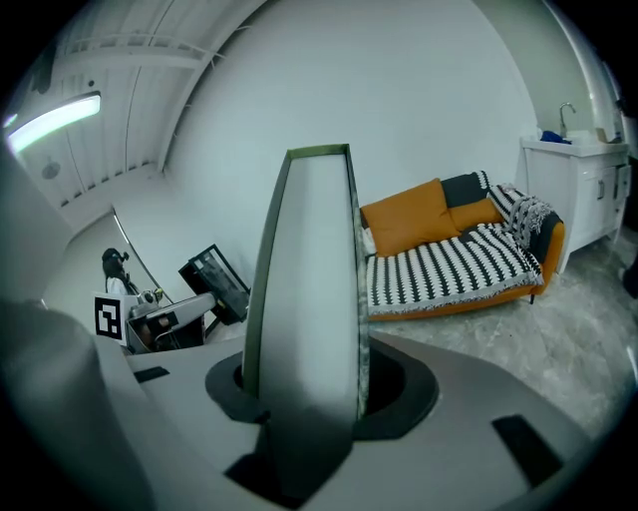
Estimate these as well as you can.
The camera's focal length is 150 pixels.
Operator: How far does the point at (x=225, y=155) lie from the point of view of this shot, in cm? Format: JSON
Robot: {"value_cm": 126.6}
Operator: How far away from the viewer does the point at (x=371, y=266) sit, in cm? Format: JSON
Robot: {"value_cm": 91.7}
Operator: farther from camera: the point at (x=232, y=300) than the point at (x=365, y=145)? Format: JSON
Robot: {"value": true}
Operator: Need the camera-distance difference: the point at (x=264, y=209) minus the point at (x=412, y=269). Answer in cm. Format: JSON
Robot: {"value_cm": 76.5}
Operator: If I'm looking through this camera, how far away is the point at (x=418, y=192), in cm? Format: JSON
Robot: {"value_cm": 78.7}
